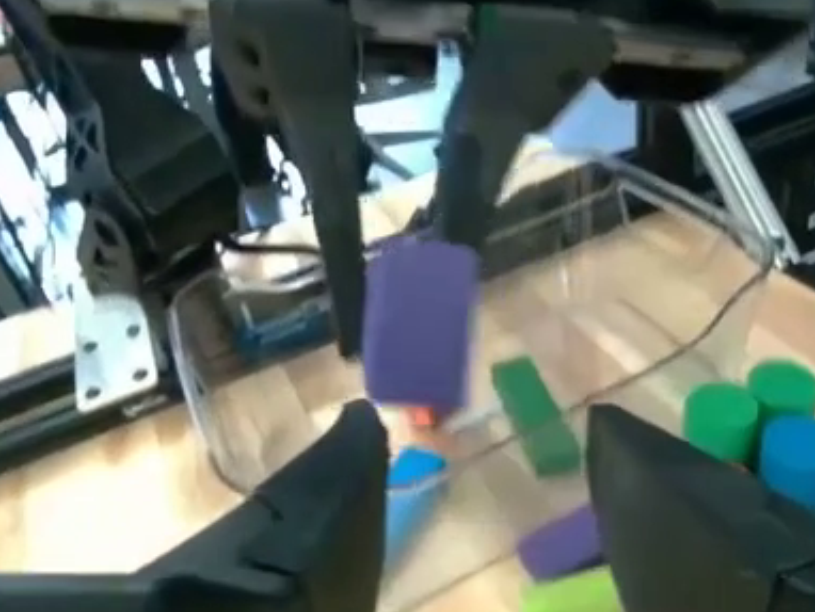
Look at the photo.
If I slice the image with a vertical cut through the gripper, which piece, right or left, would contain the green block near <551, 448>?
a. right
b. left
a. right
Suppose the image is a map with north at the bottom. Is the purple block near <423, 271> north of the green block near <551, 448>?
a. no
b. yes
a. no
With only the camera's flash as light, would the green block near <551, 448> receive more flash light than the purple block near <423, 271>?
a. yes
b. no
b. no
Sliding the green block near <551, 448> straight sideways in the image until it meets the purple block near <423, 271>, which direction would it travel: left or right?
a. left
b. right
a. left
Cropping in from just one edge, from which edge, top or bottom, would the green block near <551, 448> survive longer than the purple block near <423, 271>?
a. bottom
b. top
b. top
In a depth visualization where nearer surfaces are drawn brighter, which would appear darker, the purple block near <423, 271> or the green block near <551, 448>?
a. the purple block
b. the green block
b. the green block
